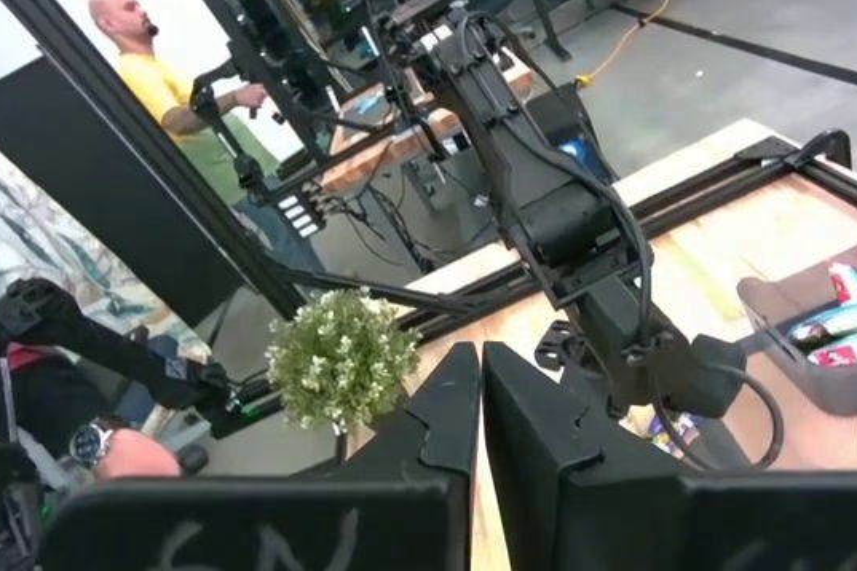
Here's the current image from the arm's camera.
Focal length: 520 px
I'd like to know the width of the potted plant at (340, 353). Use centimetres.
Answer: Probably around 15.7 centimetres.
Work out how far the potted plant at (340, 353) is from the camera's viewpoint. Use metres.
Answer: Approximately 0.583 metres.
